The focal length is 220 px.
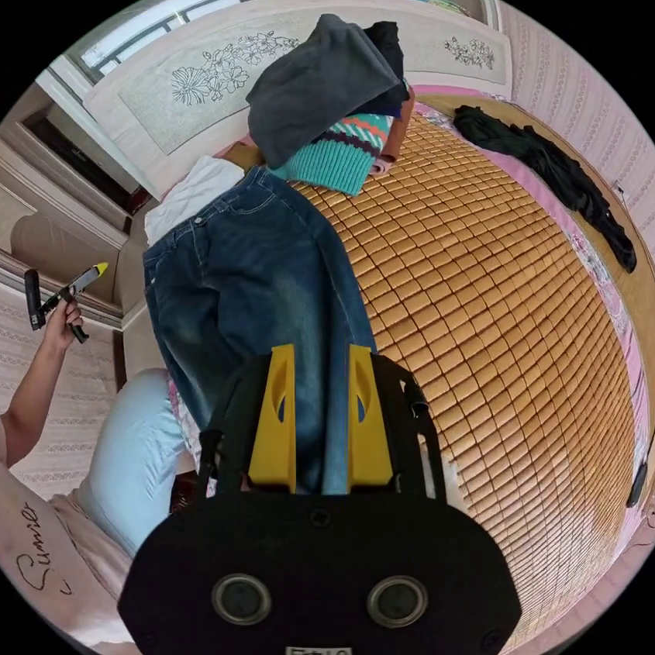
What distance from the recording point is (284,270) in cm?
24.8

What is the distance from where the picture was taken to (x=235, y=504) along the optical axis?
0.134ft

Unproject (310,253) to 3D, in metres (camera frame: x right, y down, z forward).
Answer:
(-0.020, -0.088, 0.253)

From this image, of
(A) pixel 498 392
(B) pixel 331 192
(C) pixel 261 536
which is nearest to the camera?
(C) pixel 261 536

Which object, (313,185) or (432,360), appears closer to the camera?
(432,360)

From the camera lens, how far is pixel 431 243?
24.2 cm

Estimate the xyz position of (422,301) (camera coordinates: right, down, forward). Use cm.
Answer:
(10.3, -2.9, 22.4)

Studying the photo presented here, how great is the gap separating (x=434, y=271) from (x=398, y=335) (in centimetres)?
8.9

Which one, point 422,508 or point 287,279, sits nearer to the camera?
point 422,508

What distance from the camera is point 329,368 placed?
0.214 m

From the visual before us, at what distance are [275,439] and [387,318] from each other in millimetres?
183

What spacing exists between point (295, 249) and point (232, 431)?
231 millimetres

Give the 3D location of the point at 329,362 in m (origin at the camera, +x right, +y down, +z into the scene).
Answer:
(0.001, 0.034, 0.216)

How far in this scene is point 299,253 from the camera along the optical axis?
0.254 m

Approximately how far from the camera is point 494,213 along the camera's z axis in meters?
0.244

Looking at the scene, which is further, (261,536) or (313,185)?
(313,185)

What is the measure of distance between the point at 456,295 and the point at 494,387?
0.109m

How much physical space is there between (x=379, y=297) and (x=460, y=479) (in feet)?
0.711

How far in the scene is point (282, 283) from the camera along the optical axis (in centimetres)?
24.3

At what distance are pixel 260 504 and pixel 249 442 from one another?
0.083 ft

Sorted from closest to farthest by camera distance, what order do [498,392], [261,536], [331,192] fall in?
[261,536]
[498,392]
[331,192]

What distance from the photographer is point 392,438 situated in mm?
66

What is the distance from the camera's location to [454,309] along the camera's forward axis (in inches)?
8.55
